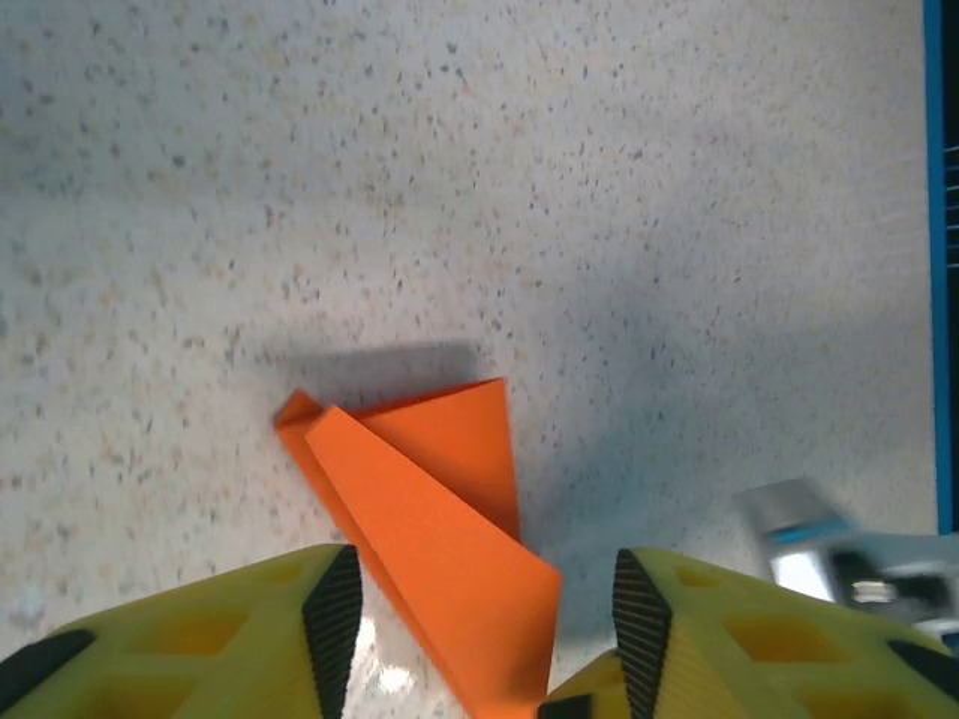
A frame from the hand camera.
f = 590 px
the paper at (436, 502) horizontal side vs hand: Left.
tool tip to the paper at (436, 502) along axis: 7.5 centimetres.
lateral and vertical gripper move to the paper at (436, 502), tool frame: 1.6 centimetres to the left, 5.0 centimetres down.
